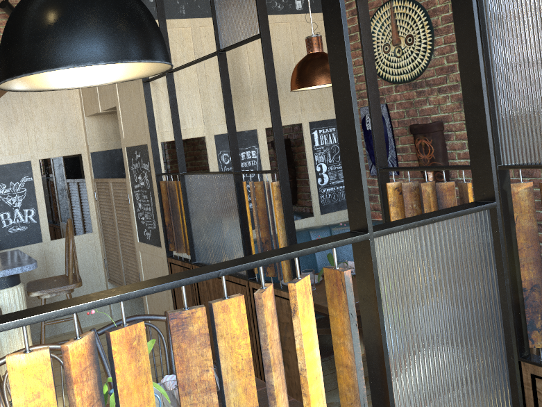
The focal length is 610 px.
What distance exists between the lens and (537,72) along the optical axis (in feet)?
5.92

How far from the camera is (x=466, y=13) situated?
4.12ft

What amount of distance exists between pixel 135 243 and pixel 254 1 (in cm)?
260

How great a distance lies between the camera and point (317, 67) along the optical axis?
12.2ft

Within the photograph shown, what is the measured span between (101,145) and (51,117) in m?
0.54

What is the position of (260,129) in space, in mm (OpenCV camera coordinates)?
(-83, -576, 4766)

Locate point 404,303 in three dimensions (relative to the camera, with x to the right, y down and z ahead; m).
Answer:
(0.24, 0.18, 1.19)

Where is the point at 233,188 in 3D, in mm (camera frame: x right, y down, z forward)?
(-210, -83, 3427)

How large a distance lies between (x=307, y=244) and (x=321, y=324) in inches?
135

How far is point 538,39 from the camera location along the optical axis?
178 cm

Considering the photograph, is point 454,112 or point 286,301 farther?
point 454,112

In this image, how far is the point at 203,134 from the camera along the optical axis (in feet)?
14.8

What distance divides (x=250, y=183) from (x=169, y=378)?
123 centimetres

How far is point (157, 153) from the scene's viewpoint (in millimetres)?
4301

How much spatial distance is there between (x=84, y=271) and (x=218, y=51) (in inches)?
129

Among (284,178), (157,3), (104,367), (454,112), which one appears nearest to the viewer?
(104,367)

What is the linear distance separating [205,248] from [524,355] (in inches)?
86.7

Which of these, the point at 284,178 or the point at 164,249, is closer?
the point at 284,178

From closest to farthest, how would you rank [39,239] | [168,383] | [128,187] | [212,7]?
[168,383] → [212,7] → [128,187] → [39,239]

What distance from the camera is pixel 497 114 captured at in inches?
76.2

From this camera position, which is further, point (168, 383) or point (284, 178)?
point (284, 178)

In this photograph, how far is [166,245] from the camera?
4364mm

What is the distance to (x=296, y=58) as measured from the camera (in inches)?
194
